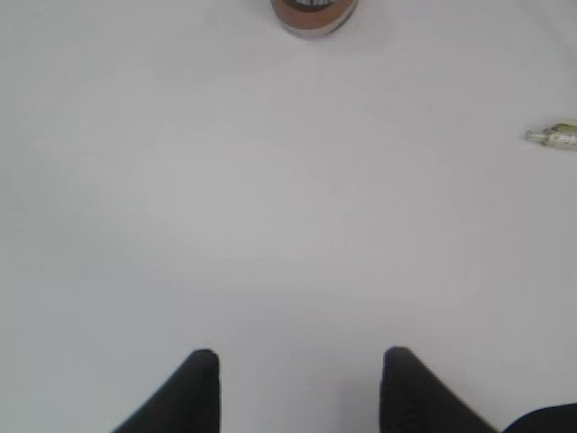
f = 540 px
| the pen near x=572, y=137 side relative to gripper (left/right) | right |
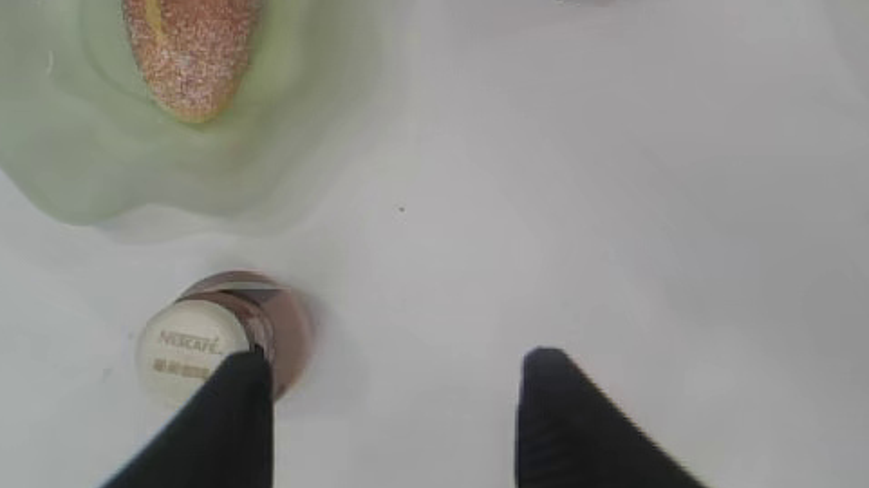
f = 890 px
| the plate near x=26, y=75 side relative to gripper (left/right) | left |
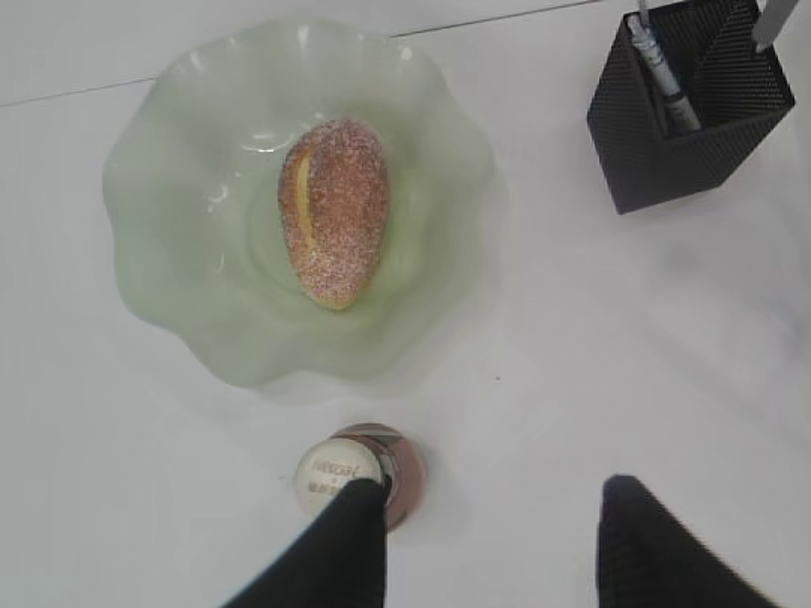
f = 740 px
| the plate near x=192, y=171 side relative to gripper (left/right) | left |
